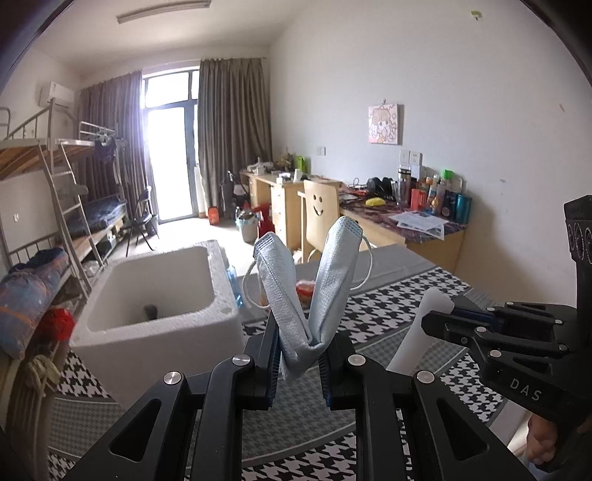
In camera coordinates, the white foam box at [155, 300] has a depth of 1 ft.
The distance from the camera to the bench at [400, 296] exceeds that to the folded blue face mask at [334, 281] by 1 ft.
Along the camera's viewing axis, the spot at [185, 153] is 10 ft out.
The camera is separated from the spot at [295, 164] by 9 ft.
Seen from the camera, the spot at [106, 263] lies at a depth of 7 ft.
